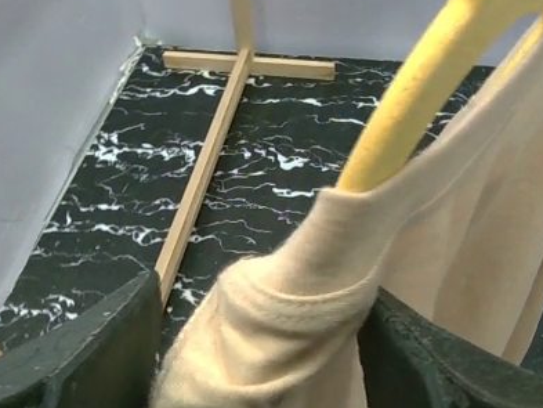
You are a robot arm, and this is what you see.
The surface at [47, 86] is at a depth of 71 cm.
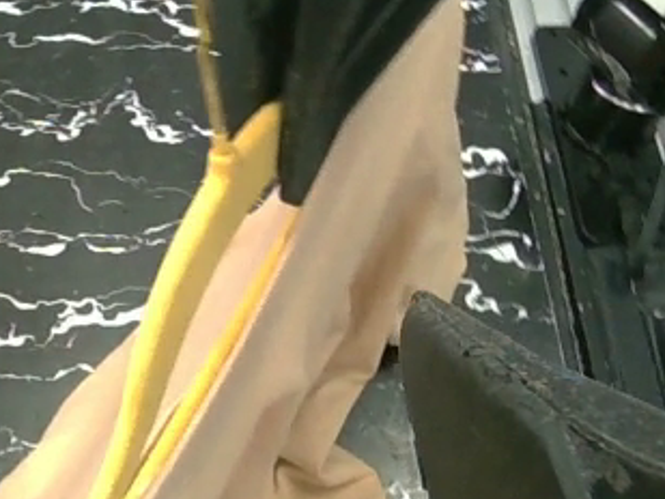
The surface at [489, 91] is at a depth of 68 cm.
